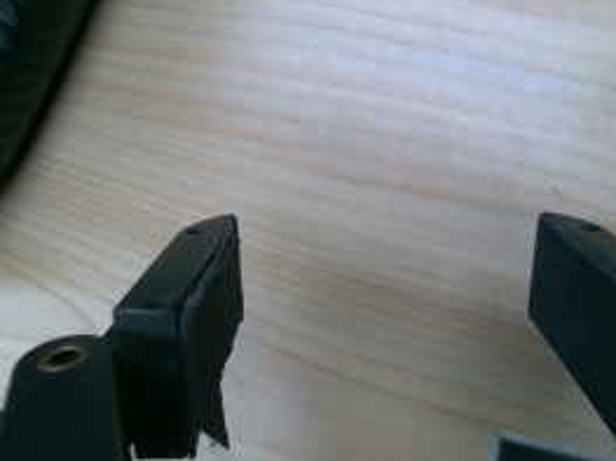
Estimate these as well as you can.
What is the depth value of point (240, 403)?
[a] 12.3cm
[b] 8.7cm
a
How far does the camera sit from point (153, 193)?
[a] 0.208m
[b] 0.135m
b
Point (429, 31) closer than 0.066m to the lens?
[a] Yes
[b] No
b
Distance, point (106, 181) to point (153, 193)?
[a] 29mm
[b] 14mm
b
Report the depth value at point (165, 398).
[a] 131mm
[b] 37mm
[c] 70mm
c
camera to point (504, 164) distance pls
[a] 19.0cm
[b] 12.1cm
b
